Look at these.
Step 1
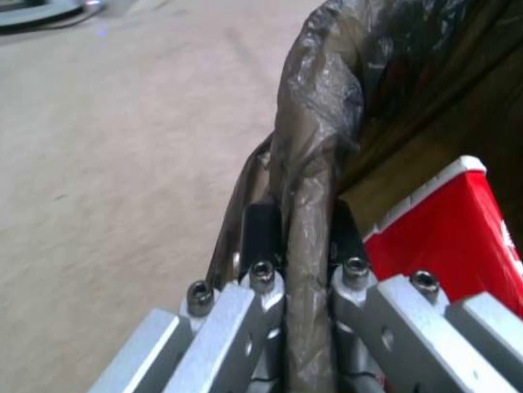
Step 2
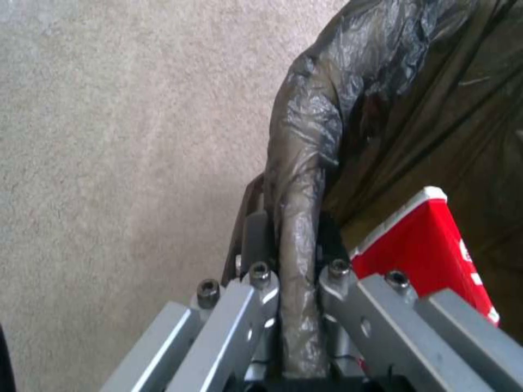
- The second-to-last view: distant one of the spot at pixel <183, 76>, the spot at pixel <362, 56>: The spot at pixel <183, 76>.
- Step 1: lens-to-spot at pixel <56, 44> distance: 90 cm.
